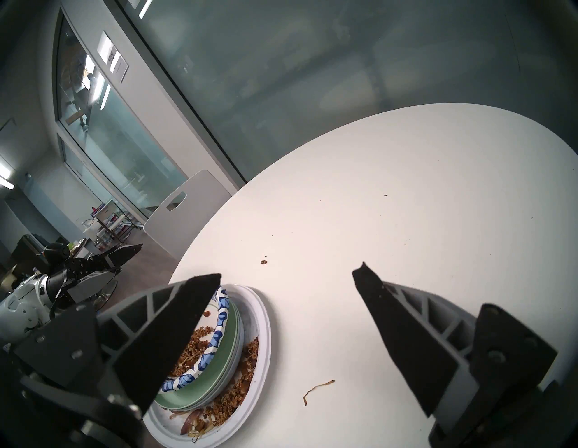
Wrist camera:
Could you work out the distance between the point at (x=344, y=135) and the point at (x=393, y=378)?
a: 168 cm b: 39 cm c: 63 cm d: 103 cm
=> c: 63 cm
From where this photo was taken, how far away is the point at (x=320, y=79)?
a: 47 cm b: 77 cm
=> b: 77 cm
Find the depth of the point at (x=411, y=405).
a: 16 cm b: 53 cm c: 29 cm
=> a: 16 cm
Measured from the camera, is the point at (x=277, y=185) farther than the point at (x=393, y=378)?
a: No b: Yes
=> b: Yes
